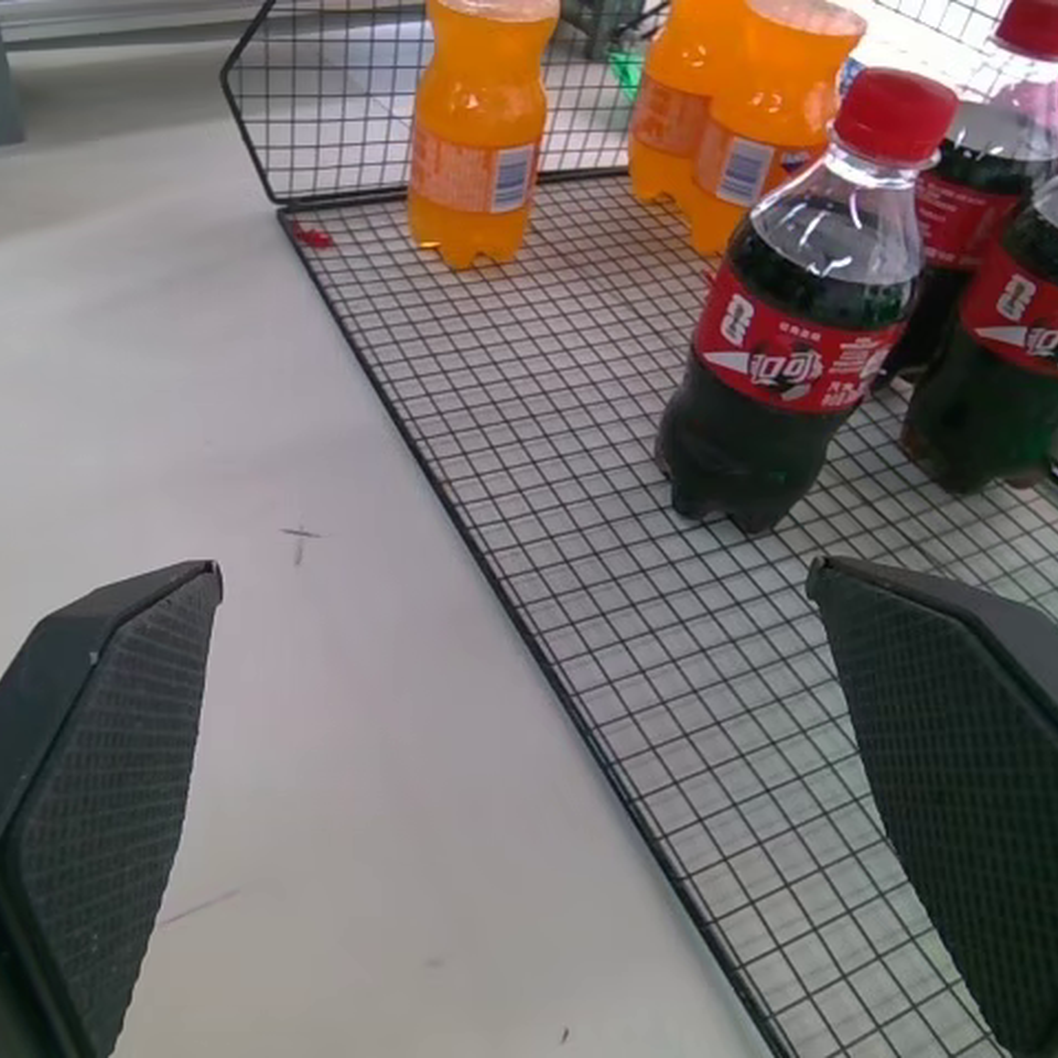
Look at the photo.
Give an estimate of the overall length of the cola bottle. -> 154 mm
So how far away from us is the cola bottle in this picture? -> 276 mm
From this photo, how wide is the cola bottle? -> 61 mm
